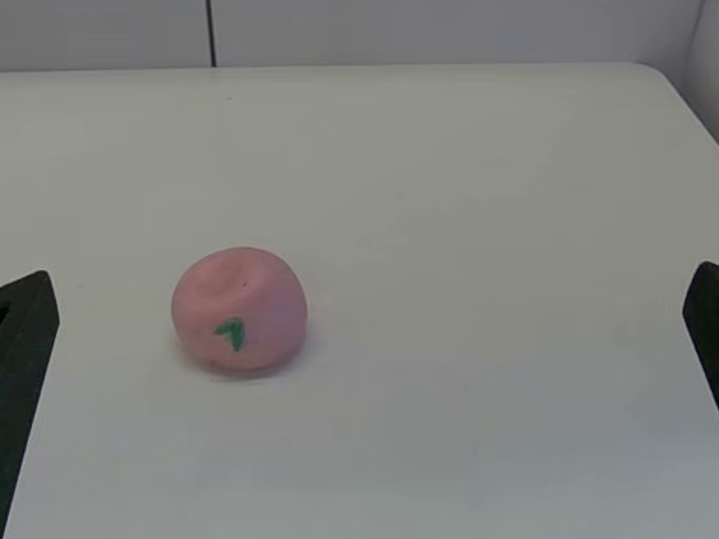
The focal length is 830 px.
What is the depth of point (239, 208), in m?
0.484
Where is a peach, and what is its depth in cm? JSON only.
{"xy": [238, 313], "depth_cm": 35.0}
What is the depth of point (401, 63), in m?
0.650
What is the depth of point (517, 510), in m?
0.304
